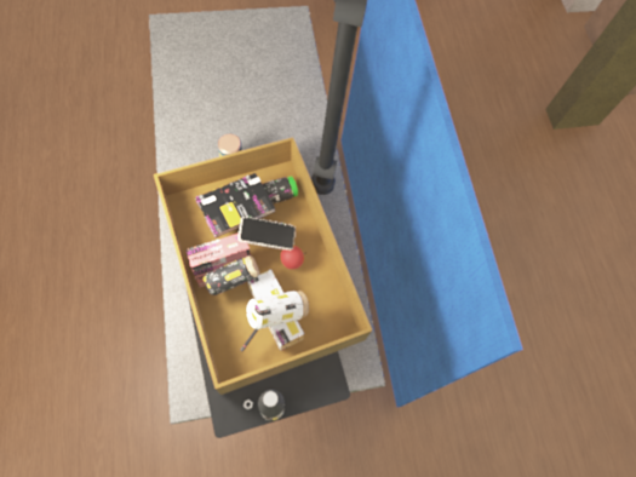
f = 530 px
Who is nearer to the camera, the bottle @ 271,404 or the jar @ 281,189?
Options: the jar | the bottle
the bottle
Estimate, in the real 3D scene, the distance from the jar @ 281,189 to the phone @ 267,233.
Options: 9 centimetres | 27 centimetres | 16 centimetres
16 centimetres
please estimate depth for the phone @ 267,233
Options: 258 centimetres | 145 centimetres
145 centimetres
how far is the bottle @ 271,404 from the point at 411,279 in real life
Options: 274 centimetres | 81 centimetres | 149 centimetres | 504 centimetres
81 centimetres
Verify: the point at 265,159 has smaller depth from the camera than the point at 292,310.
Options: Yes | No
No
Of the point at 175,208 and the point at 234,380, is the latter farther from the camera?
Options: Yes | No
No
